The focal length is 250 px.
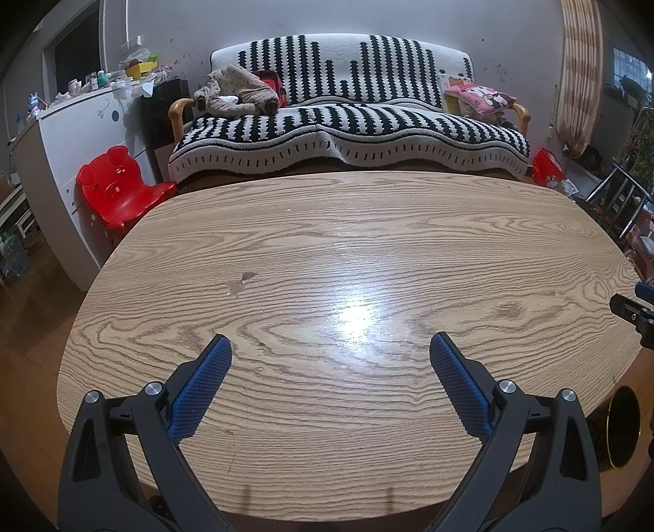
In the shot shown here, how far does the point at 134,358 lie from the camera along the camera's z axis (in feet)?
0.66

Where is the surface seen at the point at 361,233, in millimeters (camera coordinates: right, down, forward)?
(47, -44, 344)

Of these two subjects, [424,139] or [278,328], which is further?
[424,139]

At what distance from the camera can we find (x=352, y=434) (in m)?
0.16

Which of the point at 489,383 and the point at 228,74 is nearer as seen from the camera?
the point at 489,383

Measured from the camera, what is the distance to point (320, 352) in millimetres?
218

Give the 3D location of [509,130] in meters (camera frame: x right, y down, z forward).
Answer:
(0.885, -0.656, 0.857)

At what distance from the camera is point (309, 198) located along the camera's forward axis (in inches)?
16.60

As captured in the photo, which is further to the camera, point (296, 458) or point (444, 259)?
point (444, 259)

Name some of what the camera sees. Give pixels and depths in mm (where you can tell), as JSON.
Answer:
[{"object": "dark round bin", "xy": [623, 426]}, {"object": "white cabinet", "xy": [74, 135]}, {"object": "oval wooden table", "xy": [368, 229], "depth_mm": 349}, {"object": "pink cushion", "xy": [482, 98], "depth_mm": 873}, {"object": "small pale stain", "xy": [239, 283], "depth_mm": 282}, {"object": "black-and-white striped sofa", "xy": [348, 122], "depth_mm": 815}]

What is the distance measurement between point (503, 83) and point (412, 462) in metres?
2.17

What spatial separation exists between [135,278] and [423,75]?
1591 mm

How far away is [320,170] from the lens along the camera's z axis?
2.897 ft

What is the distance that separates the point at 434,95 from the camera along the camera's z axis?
111.1 cm

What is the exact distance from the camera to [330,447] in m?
0.16

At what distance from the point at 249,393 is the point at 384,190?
0.39 meters

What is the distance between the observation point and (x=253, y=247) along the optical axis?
330mm

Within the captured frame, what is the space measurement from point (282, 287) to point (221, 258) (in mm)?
104
